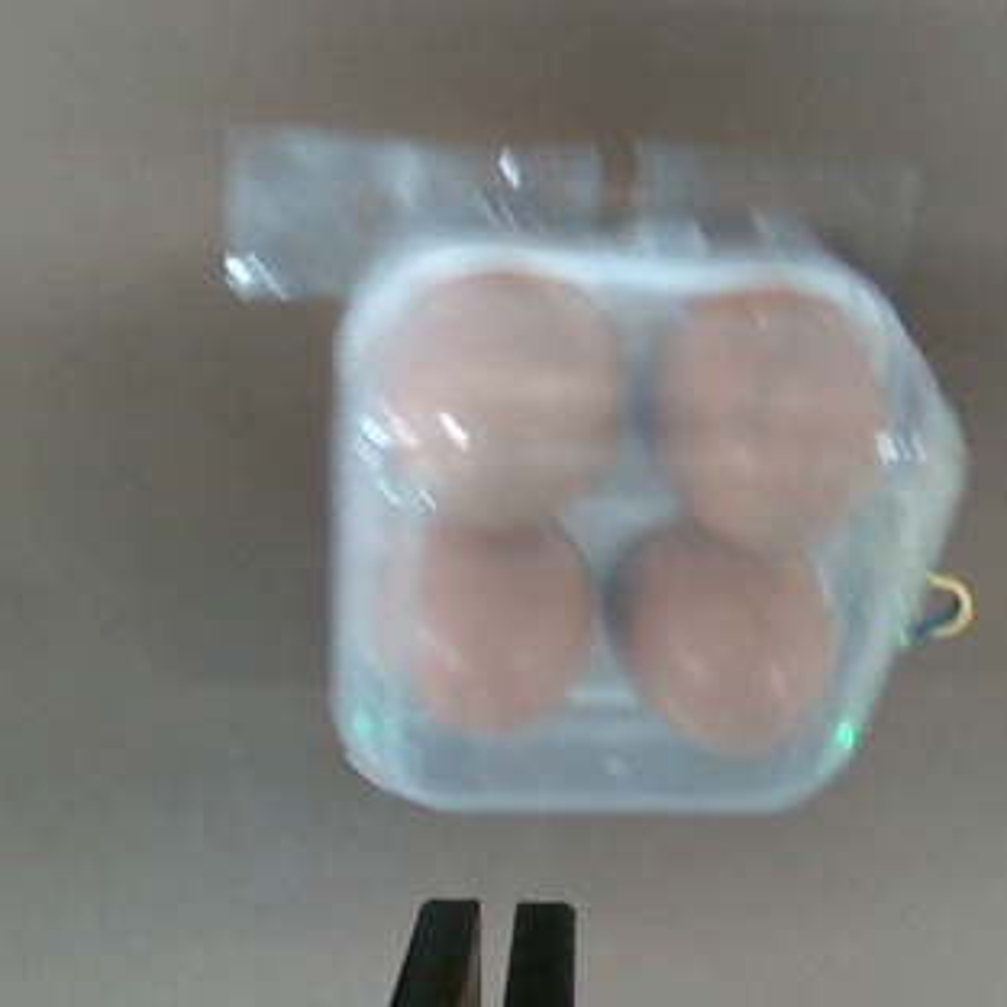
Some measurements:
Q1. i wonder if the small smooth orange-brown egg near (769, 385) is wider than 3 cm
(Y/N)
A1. Y.

